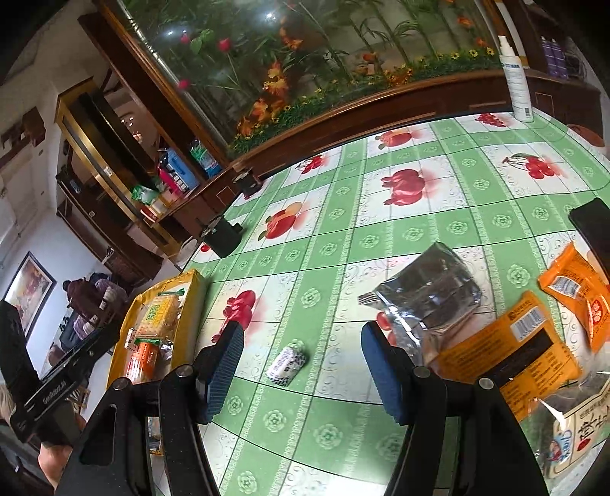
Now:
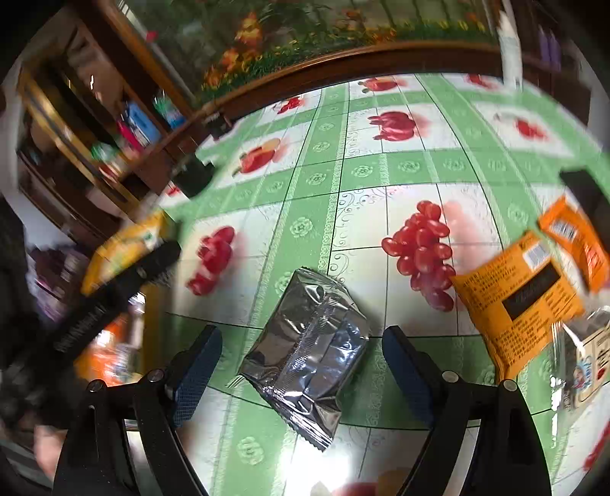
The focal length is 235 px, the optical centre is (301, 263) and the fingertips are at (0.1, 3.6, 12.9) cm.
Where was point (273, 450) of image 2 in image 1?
[265, 484]
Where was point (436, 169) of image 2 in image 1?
[438, 235]
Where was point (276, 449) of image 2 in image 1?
[268, 484]
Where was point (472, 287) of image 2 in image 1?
[451, 363]
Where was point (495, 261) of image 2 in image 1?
[479, 335]
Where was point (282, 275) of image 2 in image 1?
[290, 341]
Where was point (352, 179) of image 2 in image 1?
[359, 251]
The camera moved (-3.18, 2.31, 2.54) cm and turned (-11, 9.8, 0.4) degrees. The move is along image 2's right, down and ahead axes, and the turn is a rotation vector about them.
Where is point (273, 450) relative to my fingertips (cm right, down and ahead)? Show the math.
Same point in image 1: (265, 484)
Lens distortion: too large to triangulate
Depth ≈ 12.4 cm
Right of the camera ≈ -2.0 cm
Down from the camera ≈ 13.0 cm
From the fingertips = (right, down, depth) − fingertips = (-2.0, 13.0, 12.4) − (0.1, 3.6, 12.9) = (-2.1, 9.4, -0.5) cm
Would the fingertips close on that exact spot? no
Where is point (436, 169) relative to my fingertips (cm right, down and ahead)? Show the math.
Same point in image 1: (438, 235)
Lens distortion: too large to triangulate
Depth ≈ 19.0 cm
Right of the camera ≈ 13.3 cm
Down from the camera ≈ -9.3 cm
From the fingertips = (right, down, depth) − fingertips = (13.3, -9.3, 19.0) − (0.1, 3.6, 12.9) = (13.2, -12.9, 6.1) cm
Would the fingertips close on that exact spot? no
